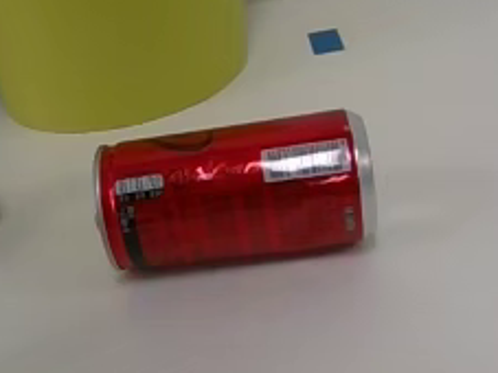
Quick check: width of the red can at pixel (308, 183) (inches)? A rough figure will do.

That'd be about 2 inches.

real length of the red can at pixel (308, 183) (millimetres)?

It's about 104 millimetres long.

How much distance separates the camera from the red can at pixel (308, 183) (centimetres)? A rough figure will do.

32 centimetres from the camera.

